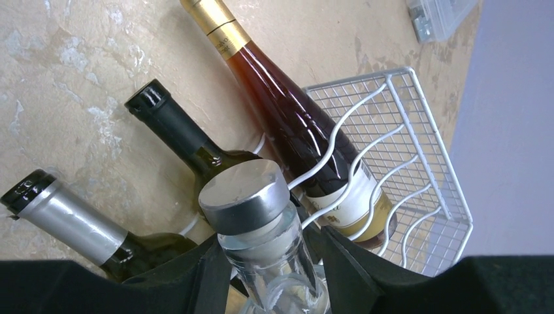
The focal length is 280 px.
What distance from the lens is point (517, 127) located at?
51.1 cm

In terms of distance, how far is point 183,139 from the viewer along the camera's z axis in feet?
0.687

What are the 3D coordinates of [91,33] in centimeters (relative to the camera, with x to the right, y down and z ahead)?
(-14.8, -9.8, 21.7)

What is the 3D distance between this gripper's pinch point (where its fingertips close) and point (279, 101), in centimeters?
14.1

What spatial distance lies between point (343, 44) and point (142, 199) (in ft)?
1.000

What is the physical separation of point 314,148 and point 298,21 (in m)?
0.164

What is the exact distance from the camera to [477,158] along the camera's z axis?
546mm

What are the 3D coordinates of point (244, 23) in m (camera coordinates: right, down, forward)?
(-0.039, -0.141, 0.290)

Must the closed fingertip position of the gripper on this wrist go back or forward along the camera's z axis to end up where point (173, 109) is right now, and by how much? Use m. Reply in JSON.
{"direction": "forward", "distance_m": 0.057}

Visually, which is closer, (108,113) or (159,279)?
(159,279)

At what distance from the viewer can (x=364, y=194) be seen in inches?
11.63

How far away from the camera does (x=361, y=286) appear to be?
73mm

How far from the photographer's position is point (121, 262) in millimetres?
194

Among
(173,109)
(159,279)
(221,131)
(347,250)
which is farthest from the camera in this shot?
(221,131)

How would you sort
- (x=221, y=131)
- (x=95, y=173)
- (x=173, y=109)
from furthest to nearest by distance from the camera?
(x=221, y=131) → (x=95, y=173) → (x=173, y=109)

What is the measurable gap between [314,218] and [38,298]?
204 millimetres

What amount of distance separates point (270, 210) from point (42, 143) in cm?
20.2

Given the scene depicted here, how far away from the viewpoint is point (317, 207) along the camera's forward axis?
0.983 ft

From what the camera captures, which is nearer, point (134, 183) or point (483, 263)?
point (483, 263)

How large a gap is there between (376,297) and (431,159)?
0.543 metres

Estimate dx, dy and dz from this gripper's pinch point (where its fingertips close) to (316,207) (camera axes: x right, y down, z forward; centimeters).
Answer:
(3.9, 1.5, 15.9)

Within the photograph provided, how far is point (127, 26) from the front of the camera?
0.231 metres

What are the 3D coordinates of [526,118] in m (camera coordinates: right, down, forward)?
(0.440, -0.075, 0.504)

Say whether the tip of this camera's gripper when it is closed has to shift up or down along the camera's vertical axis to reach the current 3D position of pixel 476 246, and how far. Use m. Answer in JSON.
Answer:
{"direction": "down", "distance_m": 0.121}

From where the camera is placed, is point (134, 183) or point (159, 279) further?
point (134, 183)

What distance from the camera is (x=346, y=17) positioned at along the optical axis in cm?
37.3

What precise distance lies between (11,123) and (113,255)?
117 mm
